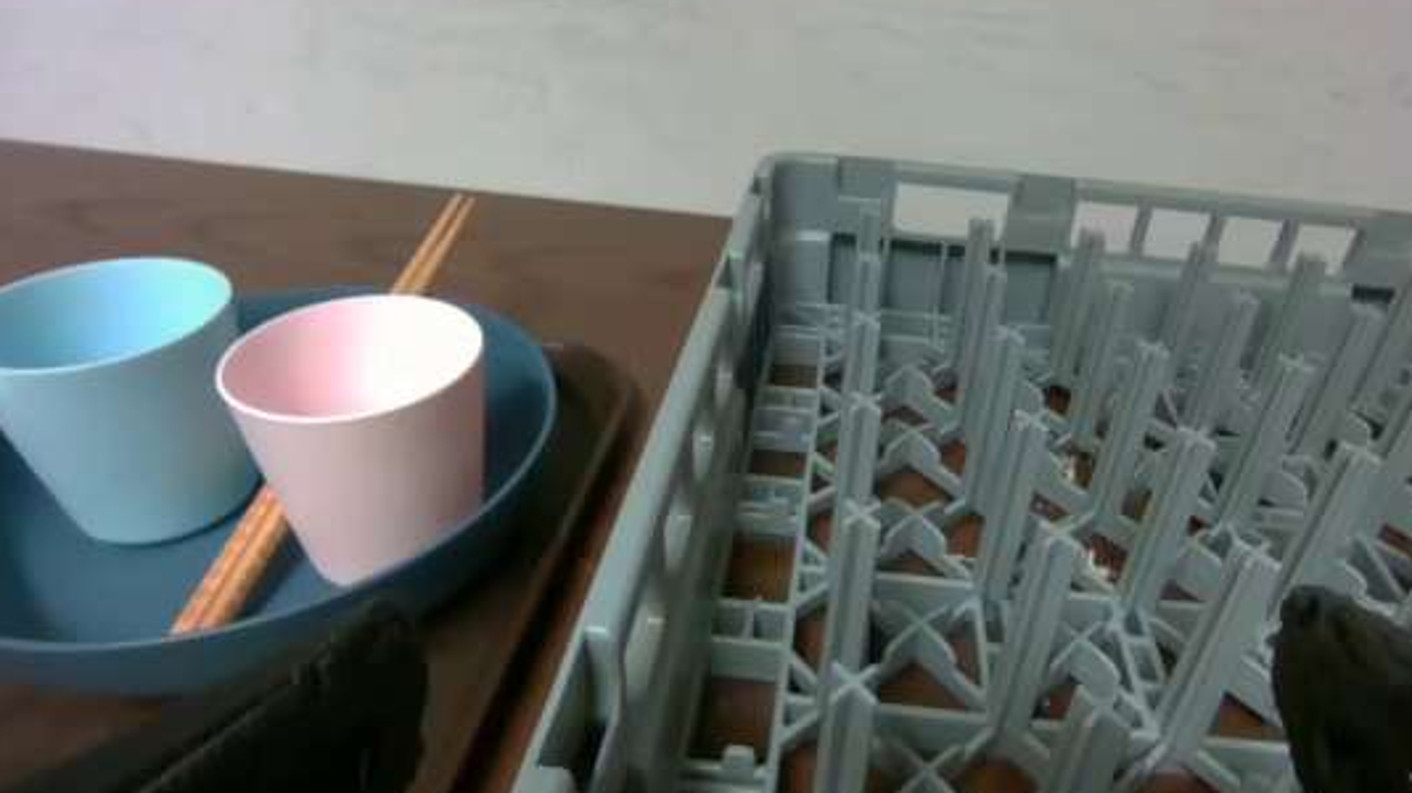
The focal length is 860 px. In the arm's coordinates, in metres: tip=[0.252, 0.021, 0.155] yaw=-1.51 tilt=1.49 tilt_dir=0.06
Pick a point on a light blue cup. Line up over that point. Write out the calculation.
Light blue cup: pixel (112, 329)
Going straight down, the gripper lands: below the picture
Gap right in the picture: about -0.254 m
Gap up in the picture: about 0.201 m
Picture right, in the arm's axes = (cos(yaw), sin(yaw)) = (cos(-1.51), sin(-1.51)) = (0.061, -0.998)
Picture up, in the arm's axes = (-sin(yaw), cos(yaw)) = (0.998, 0.061)
Move = gap right * picture right + gap up * picture up = -0.254 * (0.061, -0.998) + 0.201 * (0.998, 0.061) = (0.185, 0.266) m
Target = tip + move = (0.252, 0.021) + (0.185, 0.266) = (0.437, 0.287) m
Length of the move = sqrt(0.185^2 + 0.266^2) = 0.324 m
Lined up already (within 0.02 m)? 0.324 >= 0.02, so no
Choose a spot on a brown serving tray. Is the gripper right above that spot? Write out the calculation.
Brown serving tray: pixel (54, 722)
Going straight down, the gripper lands: below the picture
Gap right in the picture: about -0.221 m
Gap up in the picture: about 0.098 m
Picture right, in the arm's axes = (cos(yaw), sin(yaw)) = (cos(-1.51), sin(-1.51)) = (0.061, -0.998)
Picture up, in the arm's axes = (-sin(yaw), cos(yaw)) = (0.998, 0.061)
Move = gap right * picture right + gap up * picture up = -0.221 * (0.061, -0.998) + 0.098 * (0.998, 0.061) = (0.084, 0.227) m
Target = tip + move = (0.252, 0.021) + (0.084, 0.227) = (0.336, 0.248) m
Length of the move = sqrt(0.084^2 + 0.227^2) = 0.242 m
Lined up (within 0.02 m)? 0.242 >= 0.02, so no
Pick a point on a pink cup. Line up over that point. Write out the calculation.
Pink cup: pixel (353, 381)
Going straight down, the gripper lands: below the picture
Gap right in the picture: about -0.167 m
Gap up in the picture: about 0.192 m
Picture right, in the arm's axes = (cos(yaw), sin(yaw)) = (cos(-1.51), sin(-1.51)) = (0.061, -0.998)
Picture up, in the arm's axes = (-sin(yaw), cos(yaw)) = (0.998, 0.061)
Move = gap right * picture right + gap up * picture up = -0.167 * (0.061, -0.998) + 0.192 * (0.998, 0.061) = (0.181, 0.178) m
Target = tip + move = (0.252, 0.021) + (0.181, 0.178) = (0.433, 0.199) m
Length of the move = sqrt(0.181^2 + 0.178^2) = 0.254 m
Lined up already (within 0.02 m)? 0.254 >= 0.02, so no
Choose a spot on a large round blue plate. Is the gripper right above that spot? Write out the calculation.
Large round blue plate: pixel (88, 596)
Going straight down, the gripper lands: below the picture
Gap right in the picture: about -0.243 m
Gap up in the picture: about 0.141 m
Picture right, in the arm's axes = (cos(yaw), sin(yaw)) = (cos(-1.51), sin(-1.51)) = (0.061, -0.998)
Picture up, in the arm's axes = (-sin(yaw), cos(yaw)) = (0.998, 0.061)
Move = gap right * picture right + gap up * picture up = -0.243 * (0.061, -0.998) + 0.141 * (0.998, 0.061) = (0.126, 0.251) m
Target = tip + move = (0.252, 0.021) + (0.126, 0.251) = (0.378, 0.272) m
Length of the move = sqrt(0.126^2 + 0.251^2) = 0.281 m
Lined up (within 0.02 m)? 0.281 >= 0.02, so no
